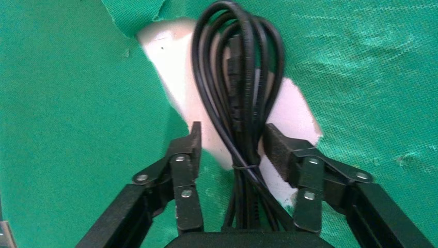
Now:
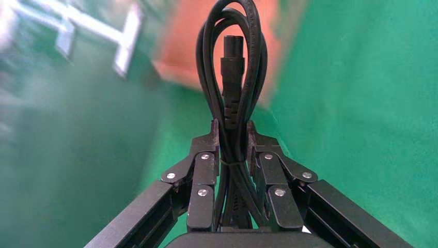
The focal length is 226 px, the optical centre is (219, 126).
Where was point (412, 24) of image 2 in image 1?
out of view
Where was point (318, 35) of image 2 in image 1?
out of view
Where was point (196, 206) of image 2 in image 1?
on the gripper
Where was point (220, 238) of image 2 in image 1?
on the gripper
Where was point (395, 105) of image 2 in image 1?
out of view
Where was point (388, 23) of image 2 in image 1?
out of view
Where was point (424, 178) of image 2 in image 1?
out of view
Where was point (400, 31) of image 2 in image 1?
out of view
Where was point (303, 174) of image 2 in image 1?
on the gripper
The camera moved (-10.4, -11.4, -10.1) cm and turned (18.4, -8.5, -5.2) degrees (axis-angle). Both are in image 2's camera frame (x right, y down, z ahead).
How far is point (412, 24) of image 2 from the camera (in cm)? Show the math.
In image 1: out of view, so can't triangulate
Depth ≈ 24.7 cm
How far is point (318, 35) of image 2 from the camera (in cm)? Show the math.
In image 1: out of view, so can't triangulate
Depth ≈ 29.3 cm
